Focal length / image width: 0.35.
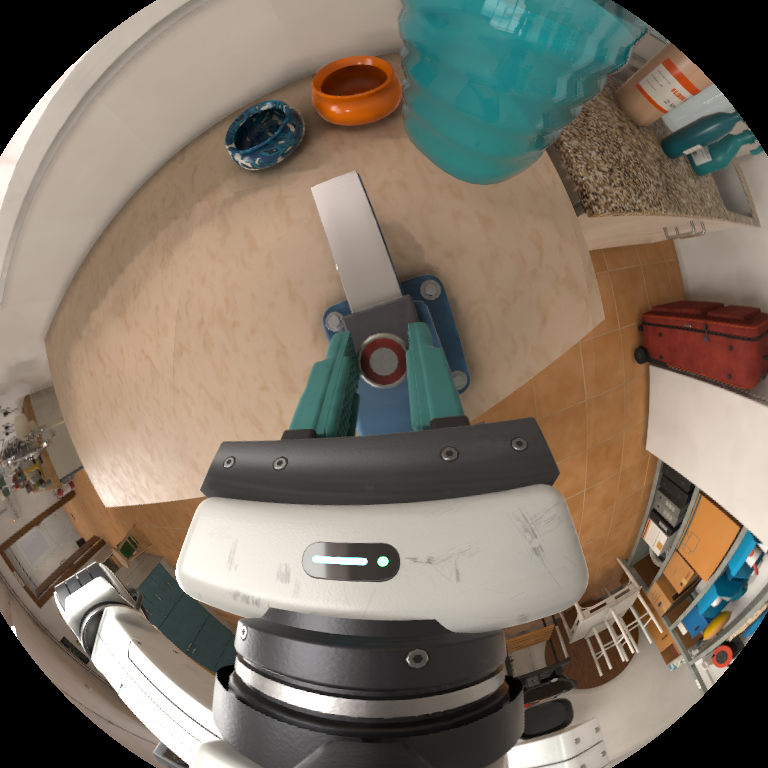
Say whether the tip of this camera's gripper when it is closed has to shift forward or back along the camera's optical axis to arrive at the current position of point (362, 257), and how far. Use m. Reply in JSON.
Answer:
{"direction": "forward", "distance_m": 0.071}

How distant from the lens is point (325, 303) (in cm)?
32.7

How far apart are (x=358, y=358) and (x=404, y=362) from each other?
0.085 ft

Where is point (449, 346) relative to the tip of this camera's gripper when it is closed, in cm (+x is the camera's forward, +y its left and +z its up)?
(15.1, -7.6, 2.3)

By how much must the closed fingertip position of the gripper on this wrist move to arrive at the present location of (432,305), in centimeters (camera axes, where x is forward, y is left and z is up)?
(14.1, -5.6, 6.9)

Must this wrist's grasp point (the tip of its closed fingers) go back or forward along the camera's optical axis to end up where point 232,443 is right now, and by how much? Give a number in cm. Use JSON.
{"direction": "back", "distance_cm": 7.9}

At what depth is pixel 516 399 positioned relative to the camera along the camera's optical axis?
1.193 meters

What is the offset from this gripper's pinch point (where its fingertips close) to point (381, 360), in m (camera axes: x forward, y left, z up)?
(-0.002, 0.001, -0.007)

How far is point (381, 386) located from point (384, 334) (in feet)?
0.097

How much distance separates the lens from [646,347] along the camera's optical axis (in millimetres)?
978

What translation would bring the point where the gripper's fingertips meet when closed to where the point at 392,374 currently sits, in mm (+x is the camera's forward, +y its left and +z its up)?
(-1, -6, -15)

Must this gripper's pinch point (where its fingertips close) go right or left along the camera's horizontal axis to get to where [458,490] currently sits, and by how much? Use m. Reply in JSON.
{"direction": "right", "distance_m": 0.017}

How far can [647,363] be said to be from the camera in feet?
3.511

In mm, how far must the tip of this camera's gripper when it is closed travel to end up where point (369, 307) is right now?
74

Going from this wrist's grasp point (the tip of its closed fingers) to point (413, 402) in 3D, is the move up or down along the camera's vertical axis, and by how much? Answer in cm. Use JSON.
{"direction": "down", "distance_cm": 2.7}

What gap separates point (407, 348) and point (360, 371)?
0.030 metres

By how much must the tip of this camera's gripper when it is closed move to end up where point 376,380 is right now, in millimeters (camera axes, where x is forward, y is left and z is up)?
(1, 4, -18)

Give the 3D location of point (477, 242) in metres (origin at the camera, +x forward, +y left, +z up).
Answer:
(0.293, -0.118, 0.178)

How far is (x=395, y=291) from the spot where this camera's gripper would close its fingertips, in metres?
0.099

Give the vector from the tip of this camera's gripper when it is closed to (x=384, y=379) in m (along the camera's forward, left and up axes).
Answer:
(0.000, -0.001, -0.018)
